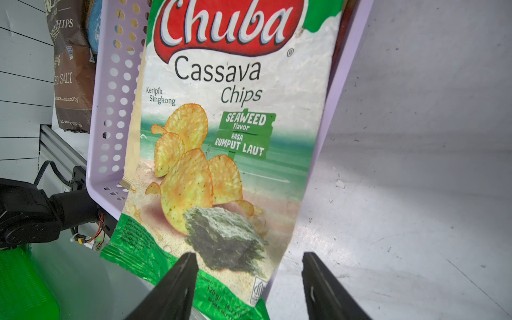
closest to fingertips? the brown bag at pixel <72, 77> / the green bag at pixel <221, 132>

The green bag.

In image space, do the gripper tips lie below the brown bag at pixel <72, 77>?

Yes.

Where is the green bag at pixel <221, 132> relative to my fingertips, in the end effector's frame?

2.4 cm to the left, 4.0 cm up and 7.9 cm forward.

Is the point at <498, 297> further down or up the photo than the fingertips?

Down.

